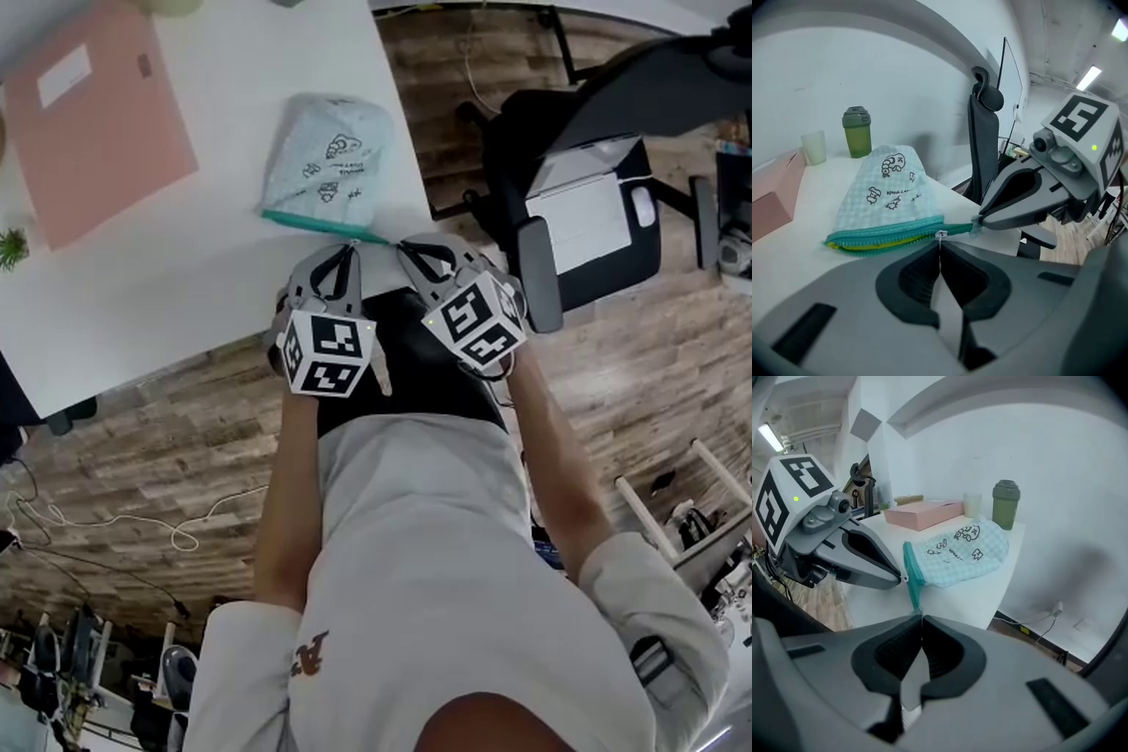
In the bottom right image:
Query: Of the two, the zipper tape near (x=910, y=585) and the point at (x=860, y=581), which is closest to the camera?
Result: The point at (x=860, y=581).
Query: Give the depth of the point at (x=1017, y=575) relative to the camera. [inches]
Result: Approximately 24.6 inches.
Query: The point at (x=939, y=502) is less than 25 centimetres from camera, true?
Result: Nope.
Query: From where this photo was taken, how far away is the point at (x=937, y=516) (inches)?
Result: Approximately 15.0 inches.
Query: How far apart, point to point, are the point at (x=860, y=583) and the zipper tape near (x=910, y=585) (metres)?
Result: Approximately 0.063 metres.
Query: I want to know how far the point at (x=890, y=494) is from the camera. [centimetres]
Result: Approximately 75.9 centimetres.
